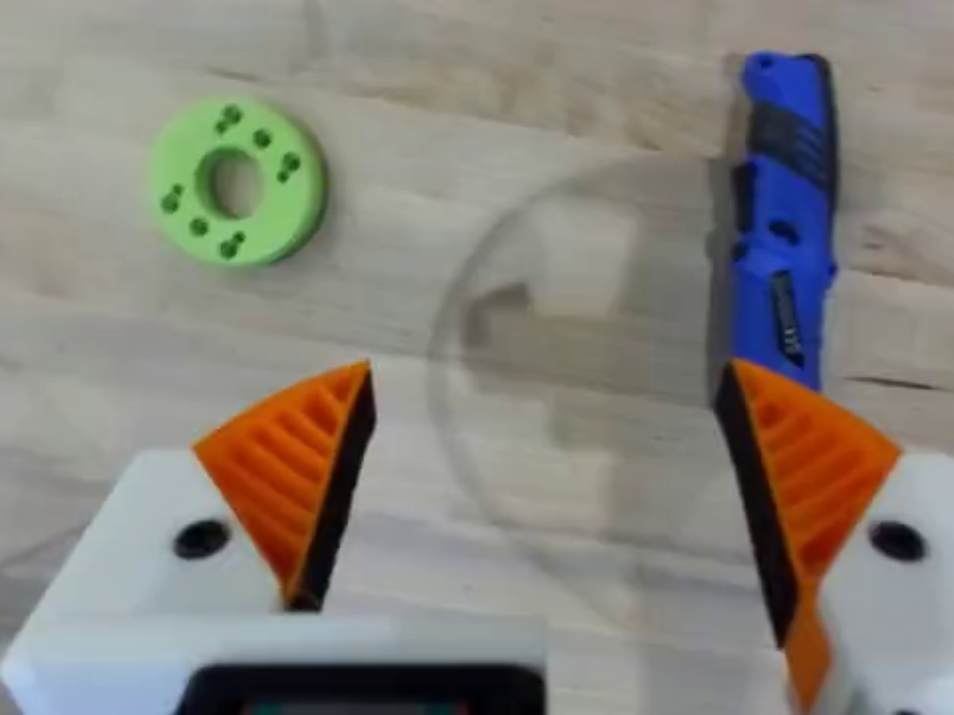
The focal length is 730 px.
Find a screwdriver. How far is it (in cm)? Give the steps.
Location: (782, 219)
Edge pixels: (737, 220), (834, 222)
Size in pixels = sqrt((834 - 737)^2 + (222 - 220)^2) = 97 px
True size ≈ 4.8 cm
Depth = focal length * true size / size in pixels = 730 * 4.8 / 97 = 36.1 cm
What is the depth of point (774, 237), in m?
0.37
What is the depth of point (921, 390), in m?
0.42
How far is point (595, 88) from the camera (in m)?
0.40
